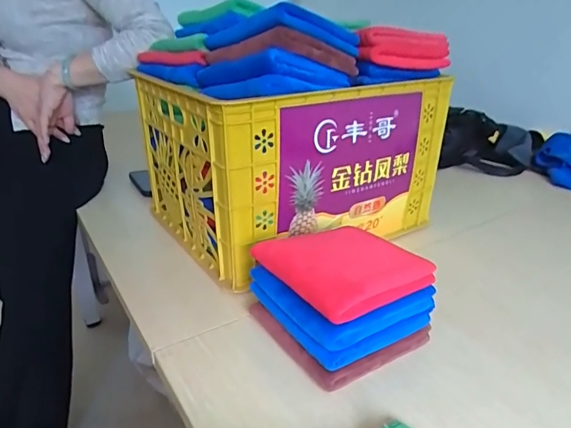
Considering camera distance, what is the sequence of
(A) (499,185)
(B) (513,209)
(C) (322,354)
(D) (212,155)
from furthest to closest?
(A) (499,185)
(B) (513,209)
(D) (212,155)
(C) (322,354)

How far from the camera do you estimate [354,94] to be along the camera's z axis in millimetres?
682

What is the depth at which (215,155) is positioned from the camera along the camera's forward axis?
617mm

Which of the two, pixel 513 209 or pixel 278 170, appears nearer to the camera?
pixel 278 170

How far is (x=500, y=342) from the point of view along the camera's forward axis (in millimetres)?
583

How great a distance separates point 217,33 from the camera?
0.76 meters

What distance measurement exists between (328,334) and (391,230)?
0.43 meters

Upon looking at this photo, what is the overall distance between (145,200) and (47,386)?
0.81 metres

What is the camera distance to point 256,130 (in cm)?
60.3

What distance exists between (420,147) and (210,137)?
0.42m

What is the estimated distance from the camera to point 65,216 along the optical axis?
1.22m

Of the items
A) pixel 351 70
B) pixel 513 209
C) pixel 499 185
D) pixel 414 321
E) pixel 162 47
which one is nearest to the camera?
pixel 414 321

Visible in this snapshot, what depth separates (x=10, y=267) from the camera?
1336 mm

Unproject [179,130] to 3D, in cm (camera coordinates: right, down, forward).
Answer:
(-17.6, -14.0, 73.0)

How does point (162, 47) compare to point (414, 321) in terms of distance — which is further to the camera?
point (162, 47)

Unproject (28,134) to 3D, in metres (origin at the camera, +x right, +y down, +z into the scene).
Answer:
(-0.619, -0.192, 1.055)

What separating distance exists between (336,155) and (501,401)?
0.40 meters

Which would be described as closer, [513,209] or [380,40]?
[380,40]

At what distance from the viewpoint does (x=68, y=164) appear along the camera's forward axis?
1106 millimetres

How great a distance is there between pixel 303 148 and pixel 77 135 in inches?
26.35

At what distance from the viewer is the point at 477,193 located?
1.10 meters

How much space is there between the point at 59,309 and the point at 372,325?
123.3 cm

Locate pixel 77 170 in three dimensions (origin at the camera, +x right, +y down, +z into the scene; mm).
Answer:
(-538, -114, 1133)
